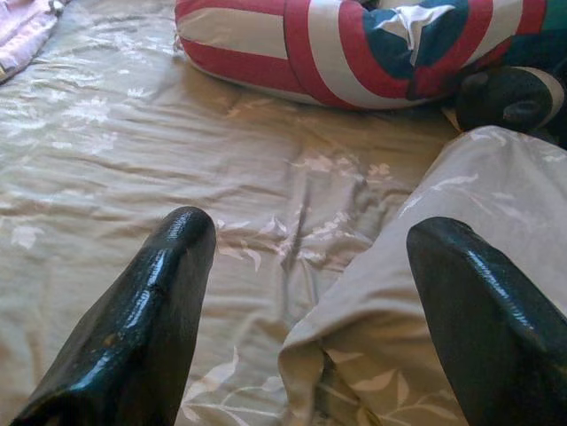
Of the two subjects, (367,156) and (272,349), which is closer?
(272,349)

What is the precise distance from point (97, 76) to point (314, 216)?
0.54 m

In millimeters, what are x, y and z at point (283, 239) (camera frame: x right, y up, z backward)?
(-2, -39, -504)

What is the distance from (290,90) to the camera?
2.426 ft

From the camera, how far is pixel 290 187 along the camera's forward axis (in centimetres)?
59.0

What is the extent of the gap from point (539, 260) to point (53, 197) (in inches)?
24.14

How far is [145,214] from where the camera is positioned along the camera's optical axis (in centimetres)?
48.9

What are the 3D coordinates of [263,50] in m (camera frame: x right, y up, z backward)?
(-0.042, 0.311, -0.686)

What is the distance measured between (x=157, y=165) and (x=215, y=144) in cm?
11.7

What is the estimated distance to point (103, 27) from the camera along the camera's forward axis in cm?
88.0

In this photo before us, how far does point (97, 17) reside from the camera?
0.91 metres

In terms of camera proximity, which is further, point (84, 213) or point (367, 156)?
point (367, 156)

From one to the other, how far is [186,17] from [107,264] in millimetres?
541

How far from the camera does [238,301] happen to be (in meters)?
0.42

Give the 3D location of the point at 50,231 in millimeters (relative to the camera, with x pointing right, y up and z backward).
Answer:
(-292, -25, -439)

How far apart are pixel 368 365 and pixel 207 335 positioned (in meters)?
0.17

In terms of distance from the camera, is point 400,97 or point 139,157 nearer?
point 139,157

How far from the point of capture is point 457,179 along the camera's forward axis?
52.4cm

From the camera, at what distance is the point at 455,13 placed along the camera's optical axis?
2.216ft

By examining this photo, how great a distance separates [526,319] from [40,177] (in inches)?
23.18

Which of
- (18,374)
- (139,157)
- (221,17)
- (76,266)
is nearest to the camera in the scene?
(18,374)

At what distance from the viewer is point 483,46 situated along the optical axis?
27.13 inches

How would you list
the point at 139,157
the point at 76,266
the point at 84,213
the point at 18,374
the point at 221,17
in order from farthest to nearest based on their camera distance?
the point at 221,17, the point at 139,157, the point at 84,213, the point at 76,266, the point at 18,374
